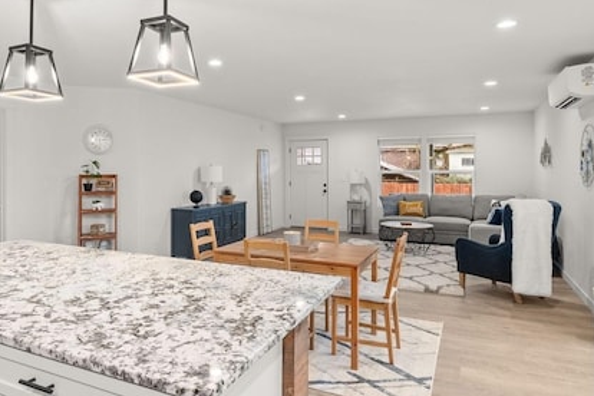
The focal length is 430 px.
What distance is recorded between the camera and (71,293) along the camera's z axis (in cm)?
158

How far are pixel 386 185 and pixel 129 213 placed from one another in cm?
565

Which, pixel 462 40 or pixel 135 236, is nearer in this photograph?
pixel 462 40

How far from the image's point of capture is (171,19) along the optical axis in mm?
1779

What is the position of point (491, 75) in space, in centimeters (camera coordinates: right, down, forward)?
(215, -139, 503)

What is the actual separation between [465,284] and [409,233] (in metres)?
2.21

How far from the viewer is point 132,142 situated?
5255 millimetres

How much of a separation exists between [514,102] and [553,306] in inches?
143

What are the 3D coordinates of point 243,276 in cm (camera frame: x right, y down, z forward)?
(-25, 34, 192)

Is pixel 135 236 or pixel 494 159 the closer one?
pixel 135 236

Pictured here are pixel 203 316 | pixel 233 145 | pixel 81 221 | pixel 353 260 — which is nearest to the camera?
pixel 203 316

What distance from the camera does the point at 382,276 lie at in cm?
545

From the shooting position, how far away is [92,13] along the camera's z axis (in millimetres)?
2739

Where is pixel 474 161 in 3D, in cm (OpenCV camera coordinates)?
(338, -73, 876)

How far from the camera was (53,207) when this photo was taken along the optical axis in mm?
4917

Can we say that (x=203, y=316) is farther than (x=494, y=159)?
No

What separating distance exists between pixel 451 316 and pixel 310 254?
1705 millimetres

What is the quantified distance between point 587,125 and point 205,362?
4.67 meters

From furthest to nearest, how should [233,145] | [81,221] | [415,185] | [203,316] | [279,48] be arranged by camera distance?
1. [415,185]
2. [233,145]
3. [81,221]
4. [279,48]
5. [203,316]

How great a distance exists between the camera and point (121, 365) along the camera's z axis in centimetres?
102

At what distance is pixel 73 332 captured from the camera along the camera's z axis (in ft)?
3.97

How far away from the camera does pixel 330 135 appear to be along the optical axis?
31.4 feet

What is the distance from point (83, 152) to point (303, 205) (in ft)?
18.4
